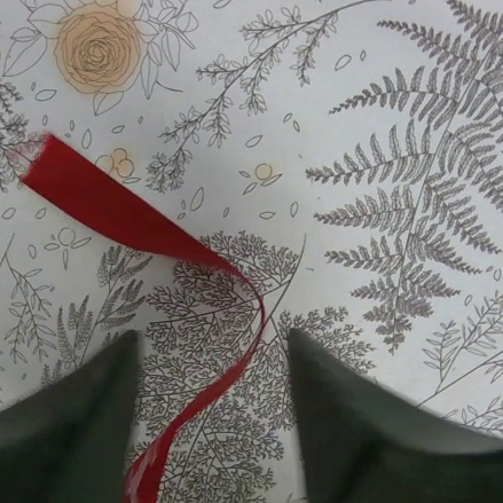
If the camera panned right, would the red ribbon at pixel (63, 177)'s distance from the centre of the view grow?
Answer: yes
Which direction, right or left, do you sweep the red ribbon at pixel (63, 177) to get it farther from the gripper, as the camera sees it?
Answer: left
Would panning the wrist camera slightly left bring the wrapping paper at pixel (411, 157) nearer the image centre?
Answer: no
